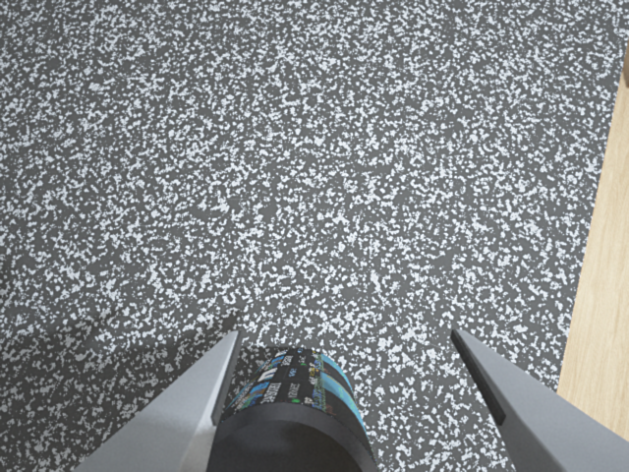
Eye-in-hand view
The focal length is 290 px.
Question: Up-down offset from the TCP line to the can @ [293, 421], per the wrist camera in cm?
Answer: down by 1.9 centimetres

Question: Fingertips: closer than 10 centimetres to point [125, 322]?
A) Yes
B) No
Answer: B

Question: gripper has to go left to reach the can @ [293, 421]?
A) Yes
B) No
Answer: A

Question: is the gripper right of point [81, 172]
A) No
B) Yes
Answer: B

